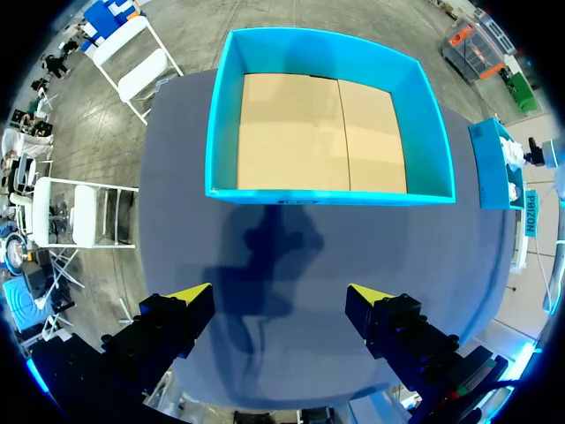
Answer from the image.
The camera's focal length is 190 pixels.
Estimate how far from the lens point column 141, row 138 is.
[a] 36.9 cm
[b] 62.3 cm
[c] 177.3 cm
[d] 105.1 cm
d
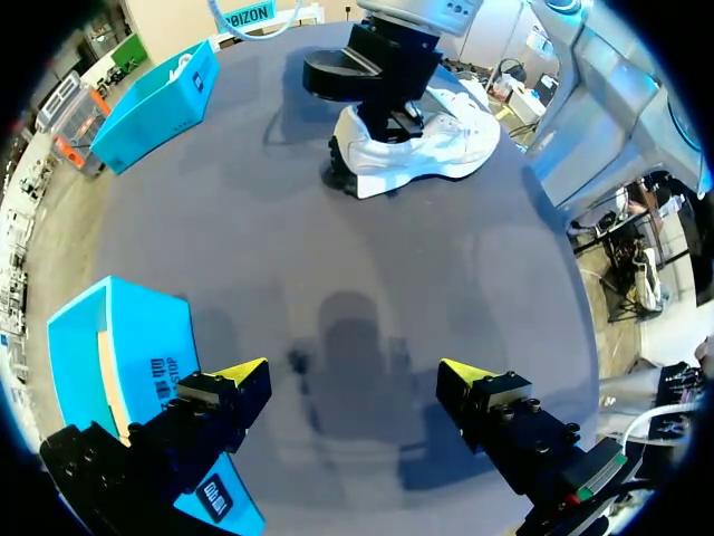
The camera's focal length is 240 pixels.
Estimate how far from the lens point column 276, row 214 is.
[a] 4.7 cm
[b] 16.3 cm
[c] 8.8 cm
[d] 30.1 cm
d
